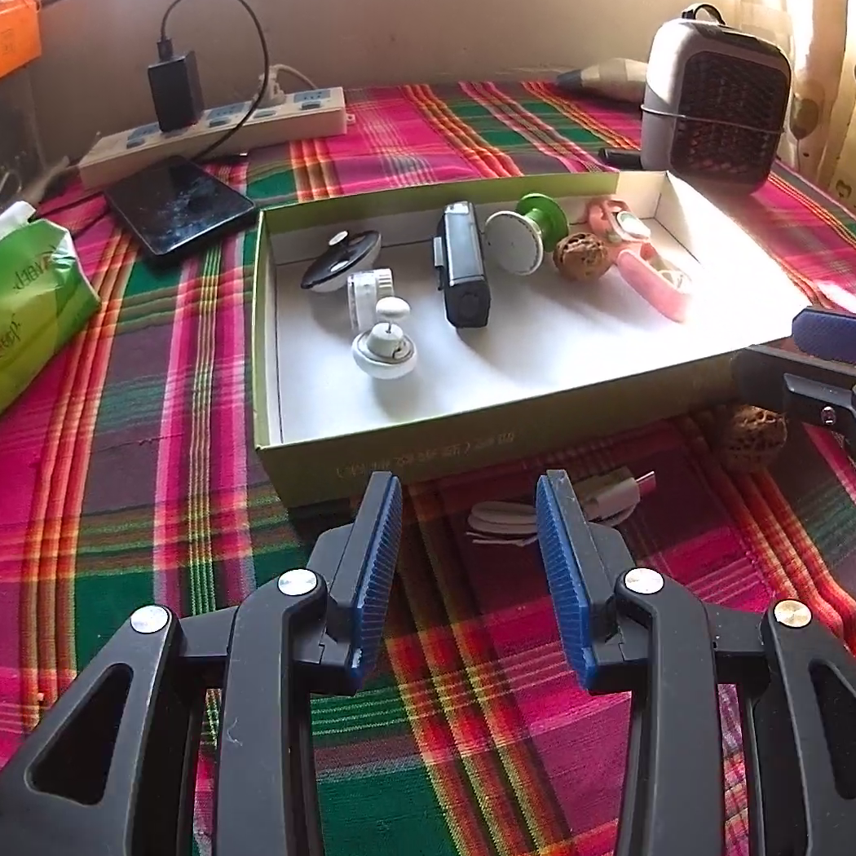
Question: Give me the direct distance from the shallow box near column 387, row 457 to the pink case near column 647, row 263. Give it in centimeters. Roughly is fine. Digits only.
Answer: 18

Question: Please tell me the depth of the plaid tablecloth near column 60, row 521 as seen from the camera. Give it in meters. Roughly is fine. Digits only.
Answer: 0.14

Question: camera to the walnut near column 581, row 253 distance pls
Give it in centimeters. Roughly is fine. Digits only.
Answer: 23

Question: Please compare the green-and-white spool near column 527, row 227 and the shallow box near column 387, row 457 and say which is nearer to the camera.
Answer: shallow box

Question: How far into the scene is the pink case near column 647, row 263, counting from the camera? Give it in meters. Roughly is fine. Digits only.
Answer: 0.25

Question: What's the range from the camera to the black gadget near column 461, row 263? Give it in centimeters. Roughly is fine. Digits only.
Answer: 21

